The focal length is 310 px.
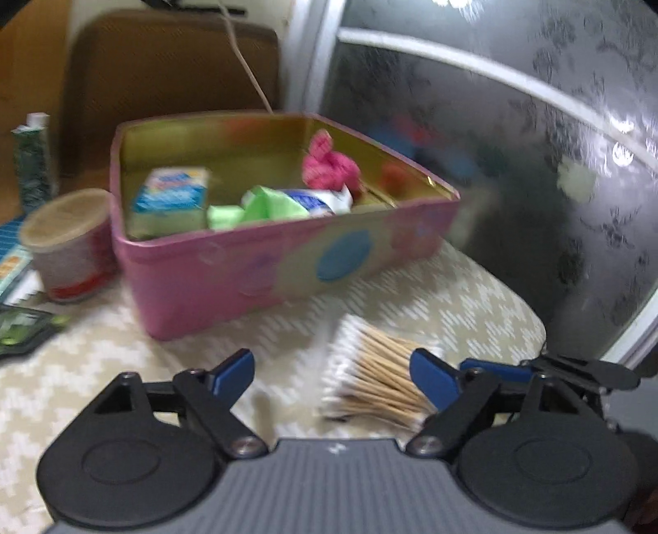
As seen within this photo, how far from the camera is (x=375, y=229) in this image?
0.220 m

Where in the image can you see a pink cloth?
(329, 164)

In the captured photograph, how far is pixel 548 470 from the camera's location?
0.136 feet

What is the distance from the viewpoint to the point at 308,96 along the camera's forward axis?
0.526 metres

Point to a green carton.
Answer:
(33, 164)

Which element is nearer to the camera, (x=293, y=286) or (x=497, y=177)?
(x=293, y=286)

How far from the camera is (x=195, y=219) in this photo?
0.230 meters

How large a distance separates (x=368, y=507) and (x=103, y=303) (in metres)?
0.210

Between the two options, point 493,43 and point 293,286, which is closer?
point 293,286

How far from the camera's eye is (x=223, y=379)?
10.5 cm

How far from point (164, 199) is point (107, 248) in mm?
69

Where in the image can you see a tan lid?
[68, 242]

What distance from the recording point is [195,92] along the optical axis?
1.200 feet

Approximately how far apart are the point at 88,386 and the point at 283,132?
1.402 feet

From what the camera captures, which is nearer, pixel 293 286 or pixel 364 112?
pixel 293 286

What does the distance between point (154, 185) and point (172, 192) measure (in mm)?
28

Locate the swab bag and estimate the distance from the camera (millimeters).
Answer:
(374, 382), 164 millimeters

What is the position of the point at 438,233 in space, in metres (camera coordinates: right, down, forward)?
(0.101, -0.047, 0.290)

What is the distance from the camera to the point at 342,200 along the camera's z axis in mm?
290

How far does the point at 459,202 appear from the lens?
278 mm

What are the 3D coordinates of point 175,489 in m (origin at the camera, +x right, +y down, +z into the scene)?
(-0.029, 0.038, 0.041)
